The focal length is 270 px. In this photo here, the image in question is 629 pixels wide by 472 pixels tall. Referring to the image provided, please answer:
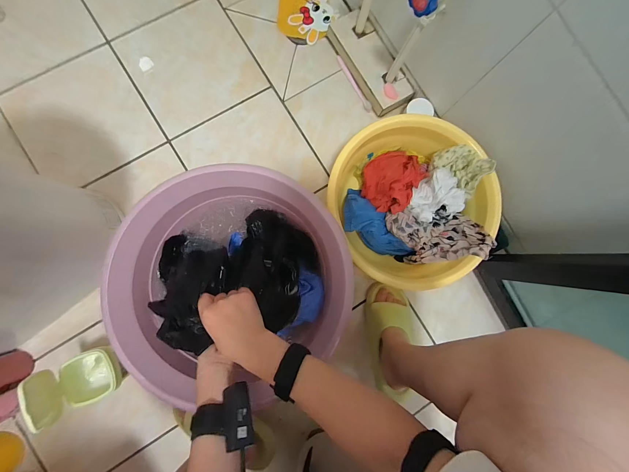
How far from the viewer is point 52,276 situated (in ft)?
1.82

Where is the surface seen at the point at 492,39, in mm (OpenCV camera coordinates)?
(319, -353, 476)

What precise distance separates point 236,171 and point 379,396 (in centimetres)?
43.8

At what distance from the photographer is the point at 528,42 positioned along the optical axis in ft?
1.41

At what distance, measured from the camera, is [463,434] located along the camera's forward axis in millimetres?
250

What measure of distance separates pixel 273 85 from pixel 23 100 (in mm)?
621

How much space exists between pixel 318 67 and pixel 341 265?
57.0cm

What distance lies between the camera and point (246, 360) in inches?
13.18

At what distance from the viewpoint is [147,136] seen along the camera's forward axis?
0.69m

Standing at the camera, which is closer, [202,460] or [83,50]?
[202,460]

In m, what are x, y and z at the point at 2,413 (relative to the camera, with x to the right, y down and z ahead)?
(-0.605, 0.344, 0.514)

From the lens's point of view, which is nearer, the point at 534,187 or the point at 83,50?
the point at 534,187

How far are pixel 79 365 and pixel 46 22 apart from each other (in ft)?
2.80

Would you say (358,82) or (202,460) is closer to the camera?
(202,460)

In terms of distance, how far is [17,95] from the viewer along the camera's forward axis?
667 mm

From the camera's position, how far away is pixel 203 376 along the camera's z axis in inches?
15.99

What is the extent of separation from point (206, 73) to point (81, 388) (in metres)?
0.78

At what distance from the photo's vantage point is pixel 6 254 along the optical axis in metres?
0.46

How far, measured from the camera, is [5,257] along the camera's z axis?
0.46m

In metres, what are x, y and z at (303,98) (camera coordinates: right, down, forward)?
(-0.030, -0.375, 0.725)

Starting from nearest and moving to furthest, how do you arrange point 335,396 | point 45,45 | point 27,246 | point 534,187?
point 335,396 < point 27,246 < point 534,187 < point 45,45

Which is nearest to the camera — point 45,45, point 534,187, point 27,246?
point 27,246

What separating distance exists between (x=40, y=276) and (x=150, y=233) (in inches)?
9.64
